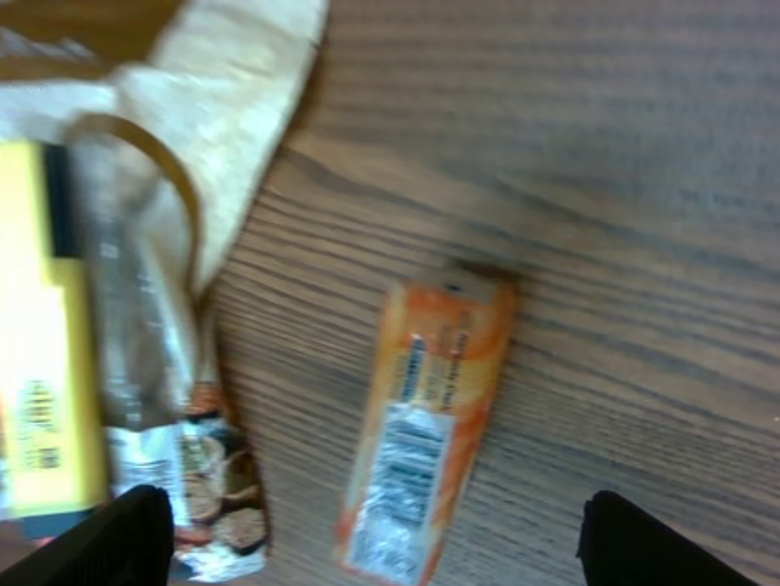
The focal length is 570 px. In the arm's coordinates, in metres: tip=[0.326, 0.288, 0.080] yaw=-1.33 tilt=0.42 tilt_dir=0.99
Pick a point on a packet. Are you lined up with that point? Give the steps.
Packet: pixel (445, 320)
Where the gripper would land: (423, 450)
Offset right in the image ≈ 0.004 m
Offset up in the image ≈ 0.029 m
Image right, in the arm's axes = (cos(yaw), sin(yaw)) = (cos(-1.33), sin(-1.33)) = (0.238, -0.971)
Image up, in the arm's axes = (-sin(yaw), cos(yaw)) = (0.971, 0.238)
Move = offset right × image right + offset up × image up = 0.004 × (0.238, -0.971) + 0.029 × (0.971, 0.238) = (0.029, 0.003) m
New position = tip + move = (0.326, 0.288) + (0.029, 0.003) = (0.355, 0.291) m
Distance to move = √(0.029² + 0.003²) = 0.029 m
Lined up (within 0.02 m)? 0.029 ≥ 0.02, so no
